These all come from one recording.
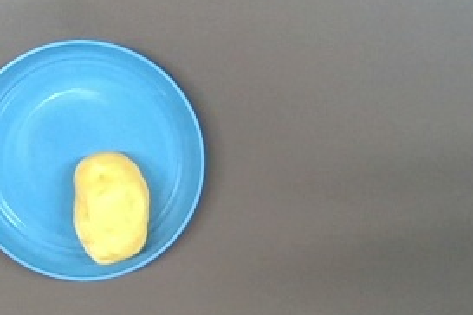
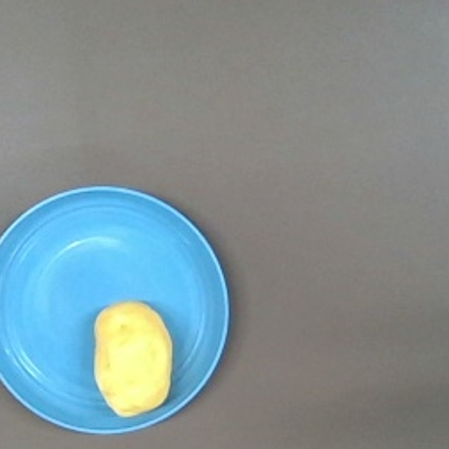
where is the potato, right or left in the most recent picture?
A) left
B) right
A) left
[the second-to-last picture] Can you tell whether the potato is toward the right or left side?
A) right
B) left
B) left
